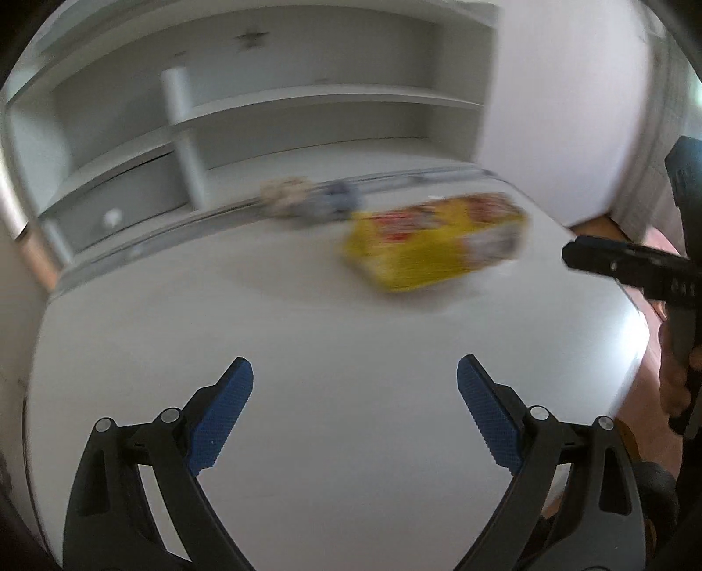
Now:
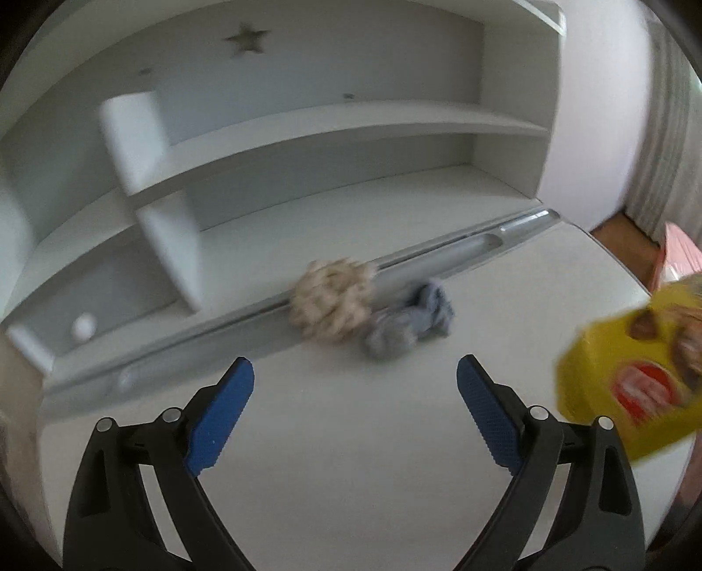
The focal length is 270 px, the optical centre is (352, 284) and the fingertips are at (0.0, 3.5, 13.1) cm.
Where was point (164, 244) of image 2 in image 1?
[186, 159]
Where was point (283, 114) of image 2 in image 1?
[275, 90]
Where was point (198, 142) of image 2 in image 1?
[215, 104]
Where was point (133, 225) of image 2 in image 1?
[170, 142]
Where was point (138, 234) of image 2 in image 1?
[172, 149]
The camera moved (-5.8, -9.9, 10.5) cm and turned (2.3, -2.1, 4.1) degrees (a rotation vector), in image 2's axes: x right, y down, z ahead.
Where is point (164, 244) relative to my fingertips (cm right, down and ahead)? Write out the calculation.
Same point in image 1: (186, 159)
Lens distortion: too large to triangulate
Estimated depth ≈ 17.1 cm
Right of the camera ≈ -14.7 cm
Down from the camera ≈ -3.1 cm
From the fingertips = (right, down, depth) - fingertips = (-14.7, -3.1, 17.1) - (0.0, 3.5, 13.1) = (-14.7, -6.6, 4.0) cm
Would the fingertips close on that exact spot? no
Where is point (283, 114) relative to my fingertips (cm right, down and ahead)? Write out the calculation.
Same point in image 1: (275, 90)
Lens distortion: too large to triangulate
Estimated depth ≈ 24.9 cm
Right of the camera ≈ -7.7 cm
Down from the camera ≈ -18.9 cm
From the fingertips = (right, down, depth) - fingertips = (-7.7, -18.9, 24.9) - (0.0, 3.5, 13.1) = (-7.7, -22.4, 11.8) cm
Would the fingertips close on that exact spot? no
